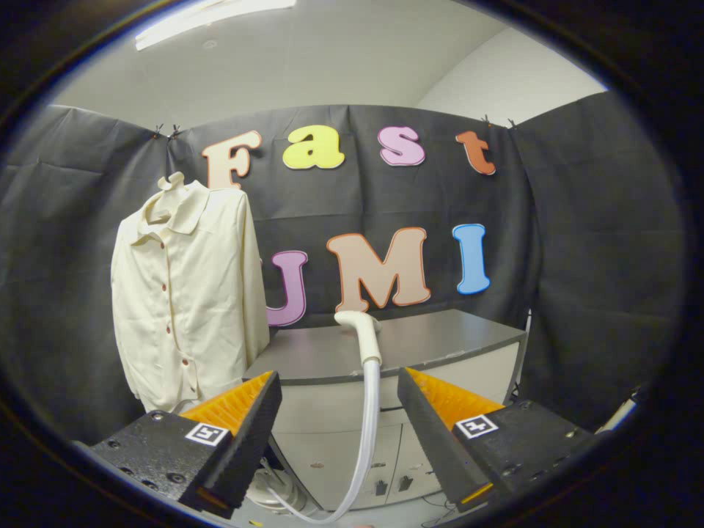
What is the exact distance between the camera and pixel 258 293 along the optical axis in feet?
1.53

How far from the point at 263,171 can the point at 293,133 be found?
0.23 m

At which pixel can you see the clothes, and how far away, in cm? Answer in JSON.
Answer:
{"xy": [185, 294], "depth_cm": 37.8}

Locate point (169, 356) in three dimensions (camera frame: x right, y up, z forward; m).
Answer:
(-0.387, -0.223, 0.348)

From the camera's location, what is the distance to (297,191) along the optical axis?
824 mm

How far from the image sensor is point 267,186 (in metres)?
0.81

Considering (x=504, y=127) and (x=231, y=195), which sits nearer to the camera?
(x=231, y=195)

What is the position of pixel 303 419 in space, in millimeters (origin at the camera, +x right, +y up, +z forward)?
(-87, -330, 340)

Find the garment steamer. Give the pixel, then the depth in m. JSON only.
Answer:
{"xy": [362, 333], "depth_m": 0.458}

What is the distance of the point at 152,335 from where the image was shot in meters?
0.35

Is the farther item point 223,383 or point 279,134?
point 279,134

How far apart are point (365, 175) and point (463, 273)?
589mm

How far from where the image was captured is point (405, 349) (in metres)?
0.45

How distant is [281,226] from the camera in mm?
820

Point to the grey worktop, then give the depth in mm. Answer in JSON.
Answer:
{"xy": [446, 341], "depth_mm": 462}

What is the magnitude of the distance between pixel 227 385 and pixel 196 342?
11.6 centimetres

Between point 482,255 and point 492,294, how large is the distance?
19.8 cm

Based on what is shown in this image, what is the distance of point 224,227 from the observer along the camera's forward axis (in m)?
0.41

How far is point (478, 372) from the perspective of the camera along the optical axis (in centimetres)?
38.1
